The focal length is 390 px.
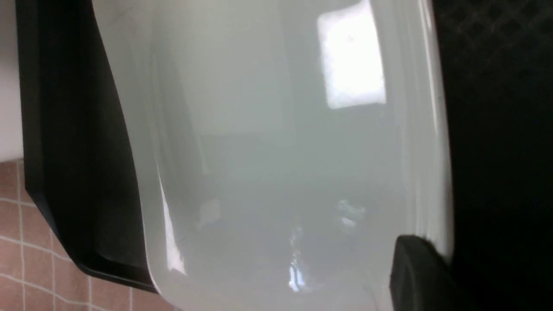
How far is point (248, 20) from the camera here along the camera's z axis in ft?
0.775

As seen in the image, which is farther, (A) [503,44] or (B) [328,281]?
(B) [328,281]

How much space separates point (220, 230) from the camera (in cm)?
26.2

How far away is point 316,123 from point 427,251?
134mm

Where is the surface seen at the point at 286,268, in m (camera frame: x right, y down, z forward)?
(0.001, 0.066, 0.244)

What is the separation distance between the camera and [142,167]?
291 mm

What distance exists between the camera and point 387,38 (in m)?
0.198

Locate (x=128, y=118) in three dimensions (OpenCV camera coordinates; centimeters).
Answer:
(-11.6, -3.3, 29.3)

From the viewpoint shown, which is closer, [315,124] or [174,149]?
[315,124]

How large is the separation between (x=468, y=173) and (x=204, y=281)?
181mm

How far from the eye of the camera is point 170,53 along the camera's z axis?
0.268 m

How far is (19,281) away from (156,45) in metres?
0.292

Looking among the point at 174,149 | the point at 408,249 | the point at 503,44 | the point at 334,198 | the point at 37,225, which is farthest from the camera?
the point at 37,225

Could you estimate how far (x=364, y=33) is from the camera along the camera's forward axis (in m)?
0.204

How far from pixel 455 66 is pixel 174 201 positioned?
0.198 metres

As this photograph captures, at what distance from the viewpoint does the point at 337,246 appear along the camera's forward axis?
227mm

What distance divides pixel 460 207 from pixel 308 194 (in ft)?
0.267

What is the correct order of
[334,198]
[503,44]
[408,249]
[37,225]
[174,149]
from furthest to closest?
1. [37,225]
2. [174,149]
3. [334,198]
4. [503,44]
5. [408,249]

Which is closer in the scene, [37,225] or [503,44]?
[503,44]

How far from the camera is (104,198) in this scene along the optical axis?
12.61 inches

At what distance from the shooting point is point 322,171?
0.225 meters

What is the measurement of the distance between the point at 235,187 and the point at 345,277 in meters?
0.089

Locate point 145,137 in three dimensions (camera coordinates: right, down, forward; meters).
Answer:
(-0.102, -0.018, 0.288)
